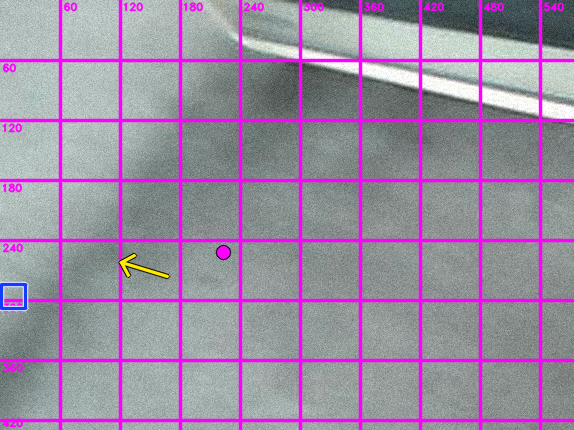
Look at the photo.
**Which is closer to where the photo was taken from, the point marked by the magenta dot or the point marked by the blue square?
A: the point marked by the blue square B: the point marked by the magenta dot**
B

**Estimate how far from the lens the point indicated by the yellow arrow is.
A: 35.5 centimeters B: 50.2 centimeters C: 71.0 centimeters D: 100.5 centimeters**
B

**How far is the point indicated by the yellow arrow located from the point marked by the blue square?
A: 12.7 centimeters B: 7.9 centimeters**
B

